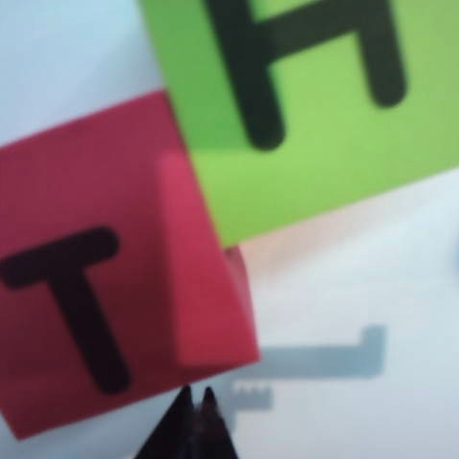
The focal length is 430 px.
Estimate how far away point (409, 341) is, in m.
0.143
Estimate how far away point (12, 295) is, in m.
0.077
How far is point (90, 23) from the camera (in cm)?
11.1
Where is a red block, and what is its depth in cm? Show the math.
Location: (84, 286)
Endpoints: (35, 135), (130, 402)
Size in pixels = √((130 − 35)² + (402 − 135)²) = 283 px
True size ≈ 5.2 cm
Depth = focal length × true size / size in pixels = 430 × 5.2 / 283 = 7.9 cm
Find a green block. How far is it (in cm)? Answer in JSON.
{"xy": [348, 147], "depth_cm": 7.4}
